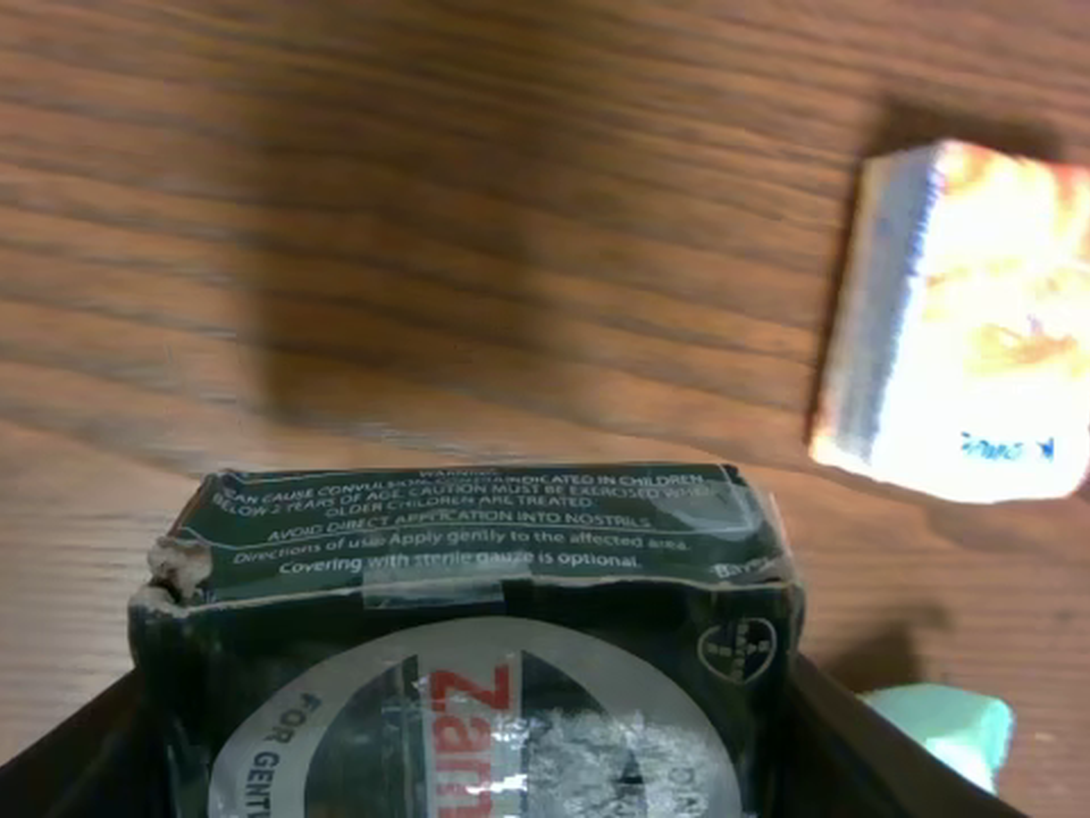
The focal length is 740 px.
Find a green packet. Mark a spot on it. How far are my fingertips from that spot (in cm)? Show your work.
Where the fingertips would meet: pixel (450, 671), depth: about 9.5 cm
Green packet: pixel (450, 644), depth: about 6.5 cm
Ahead = object depth - fingertip depth = 6.5 - 9.5 = -3.0 cm
Right of the fingertips: about 0.0 cm
Down from the fingertips: about -1.3 cm
Distance = sqrt(ahead^2 + right^2 + down^2) = sqrt((-3.0)^2 + 0.0^2 + (-1.3)^2) = 3.3 cm
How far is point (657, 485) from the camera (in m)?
0.080
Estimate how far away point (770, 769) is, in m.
0.074
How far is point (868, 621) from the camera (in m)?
0.193
